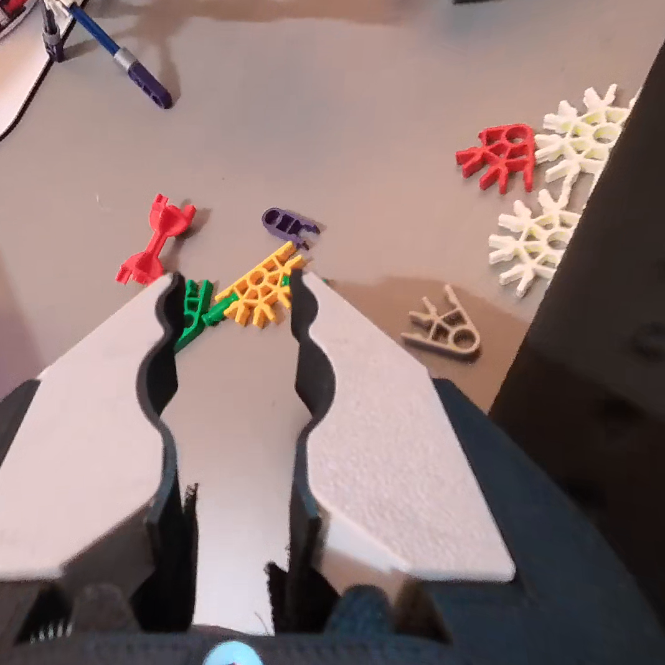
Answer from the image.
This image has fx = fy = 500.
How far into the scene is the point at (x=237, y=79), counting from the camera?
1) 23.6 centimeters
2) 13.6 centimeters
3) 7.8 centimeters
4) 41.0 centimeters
1)
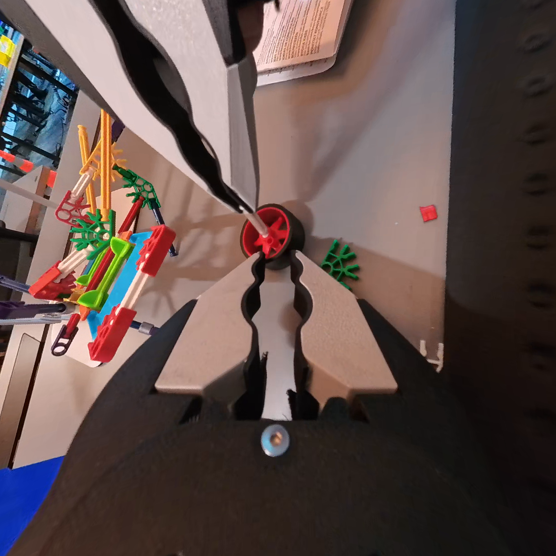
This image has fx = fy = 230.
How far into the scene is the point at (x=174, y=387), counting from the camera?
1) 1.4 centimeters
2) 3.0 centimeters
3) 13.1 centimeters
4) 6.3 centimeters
4)
